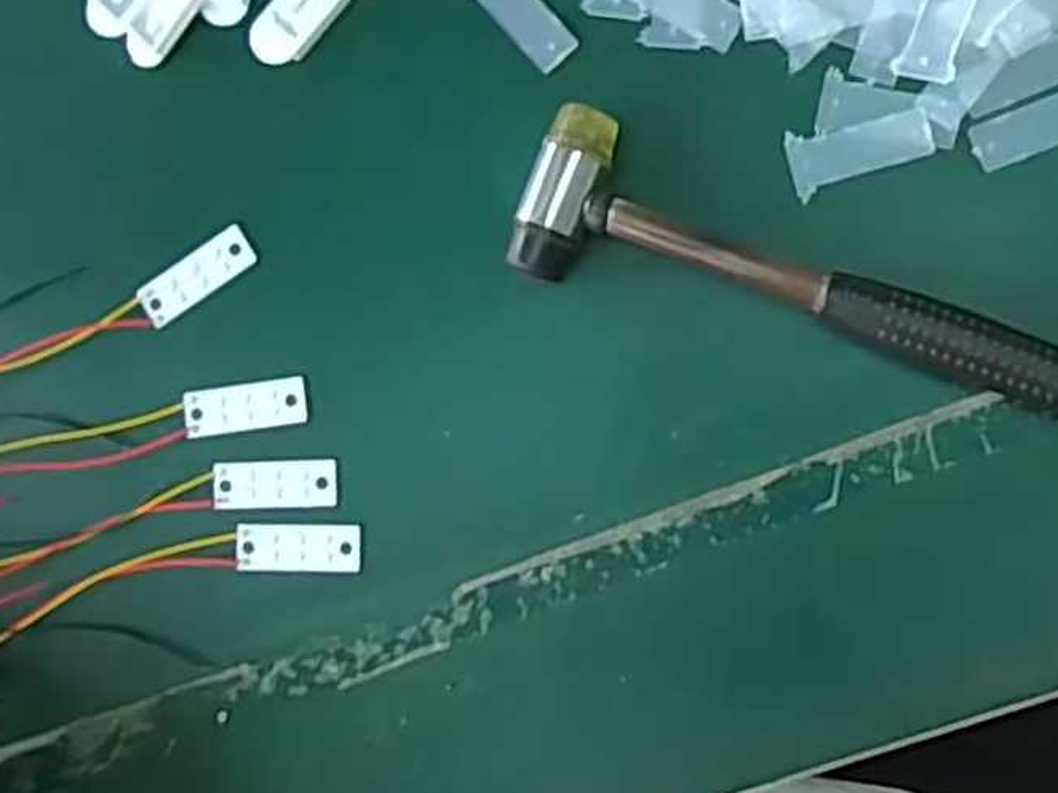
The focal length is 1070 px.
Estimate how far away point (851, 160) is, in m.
0.365
